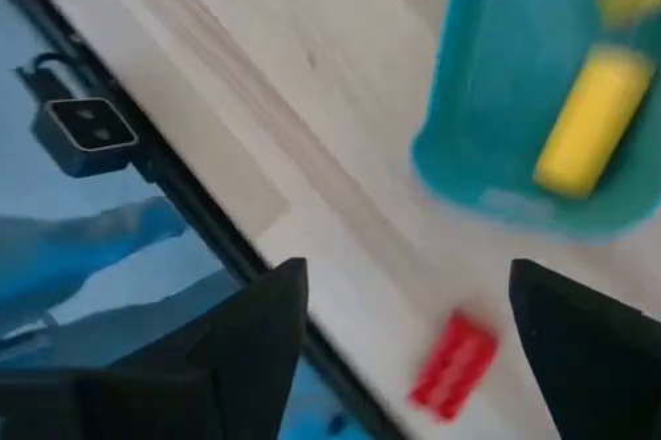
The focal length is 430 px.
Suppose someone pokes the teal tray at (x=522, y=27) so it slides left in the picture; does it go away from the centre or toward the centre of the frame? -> Toward the centre.
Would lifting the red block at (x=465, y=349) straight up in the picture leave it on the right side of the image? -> Yes.
